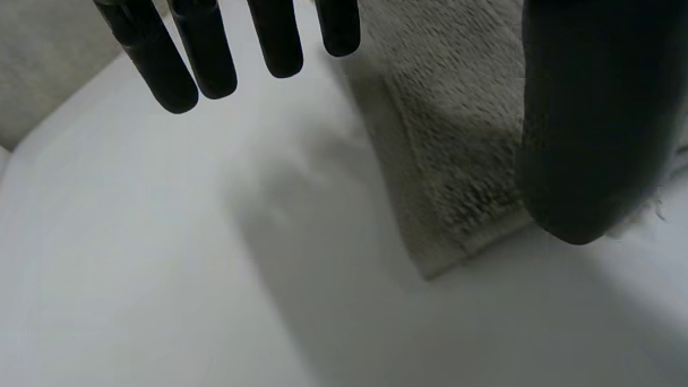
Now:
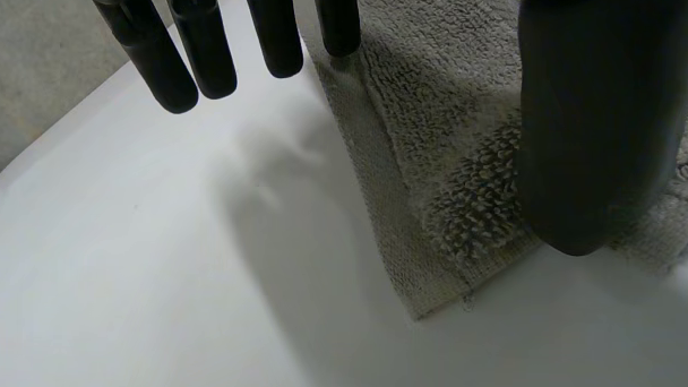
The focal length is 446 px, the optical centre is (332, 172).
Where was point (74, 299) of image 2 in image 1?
[115, 260]
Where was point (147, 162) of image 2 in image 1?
[175, 138]
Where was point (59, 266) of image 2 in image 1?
[96, 231]
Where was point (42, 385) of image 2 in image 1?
[93, 332]
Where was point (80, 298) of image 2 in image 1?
[121, 259]
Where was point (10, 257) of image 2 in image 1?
[45, 222]
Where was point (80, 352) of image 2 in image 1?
[127, 305]
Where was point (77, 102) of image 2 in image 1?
[93, 75]
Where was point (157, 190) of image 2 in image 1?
[188, 165]
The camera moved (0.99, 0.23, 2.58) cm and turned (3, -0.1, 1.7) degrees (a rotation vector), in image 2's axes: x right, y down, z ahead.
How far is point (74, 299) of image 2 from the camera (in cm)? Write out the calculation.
In image 1: (115, 260)
Lens distortion: small
With the camera's turn undone = (115, 260) rotated by (-3, 0.1, -1.7) degrees = (116, 291)
Parallax in x = 116 - 74 = 42 px
Pixels from centre = 116 - 332 = -216 px
Depth = (focal length * move right - pixels from centre * move ahead) / parallax = (446 * 0.99 - (-216) * 2.58) / 42 = (441.54 - (-557.28)) / 42 = 998.82 / 42 = 23.8 cm
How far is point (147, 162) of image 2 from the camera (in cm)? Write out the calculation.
In image 1: (175, 138)
Lens distortion: small
With the camera's turn undone = (175, 138) rotated by (-3, 0.1, -1.7) degrees = (176, 166)
Parallax in x = 176 - 147 = 29 px
Pixels from centre = 176 - 332 = -156 px
Depth = (focal length * move right - pixels from centre * move ahead) / parallax = (446 * 0.99 - (-156) * 2.58) / 29 = (441.54 - (-402.48)) / 29 = 844.02 / 29 = 29.1 cm
